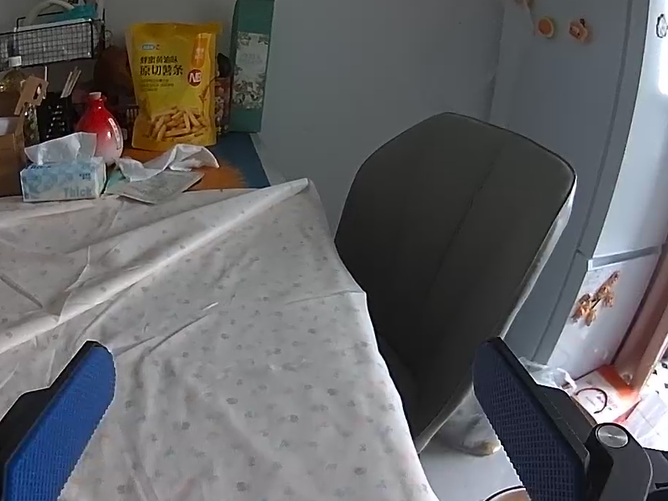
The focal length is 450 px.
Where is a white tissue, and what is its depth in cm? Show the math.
Location: (183, 157)
Opposite edges: (120, 169), (211, 153)
Apparent span = sqrt((211 - 120)^2 + (169 - 153)^2) = 92 px
Physical span: about 17.9 cm
Distance = focal length * physical span / apparent span = 450 * 17.9 / 92 = 87.6 cm
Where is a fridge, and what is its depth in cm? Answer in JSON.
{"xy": [606, 47], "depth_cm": 82.3}
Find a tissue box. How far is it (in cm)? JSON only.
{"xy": [69, 180], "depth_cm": 67.4}
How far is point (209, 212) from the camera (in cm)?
63.5
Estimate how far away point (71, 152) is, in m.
0.695
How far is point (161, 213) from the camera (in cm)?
67.6
